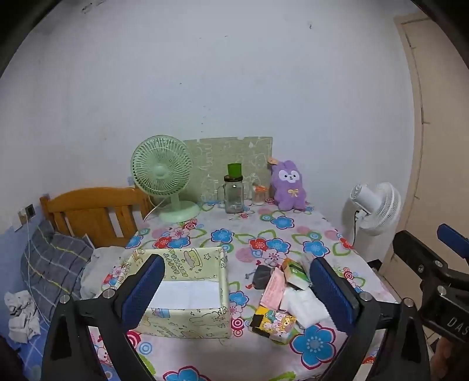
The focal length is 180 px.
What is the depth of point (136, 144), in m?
0.691
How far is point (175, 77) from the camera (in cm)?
59.2
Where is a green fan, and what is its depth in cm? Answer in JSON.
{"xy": [161, 160], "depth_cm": 52.0}
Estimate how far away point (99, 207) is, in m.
0.752
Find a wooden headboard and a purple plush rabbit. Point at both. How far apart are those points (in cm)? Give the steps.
Wooden headboard: at (85, 207), depth ≈ 74.0 cm
Purple plush rabbit: at (287, 180), depth ≈ 70.5 cm
Gap across the image ≈ 104.7 cm
Depth gap = 74.0 - 70.5 = 3.5 cm
Distance = sqrt(gap across the image^2 + depth gap^2) = sqrt(104.7^2 + 3.5^2) = 104.8 cm
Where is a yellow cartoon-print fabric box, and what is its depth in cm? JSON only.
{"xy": [196, 263], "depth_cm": 35.2}
